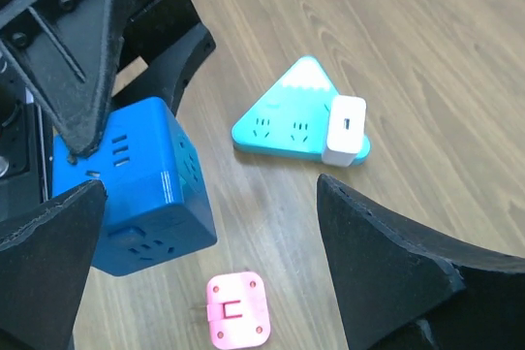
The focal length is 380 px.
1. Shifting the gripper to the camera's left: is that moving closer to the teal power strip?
No
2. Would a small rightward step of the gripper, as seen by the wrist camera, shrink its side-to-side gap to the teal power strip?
Yes
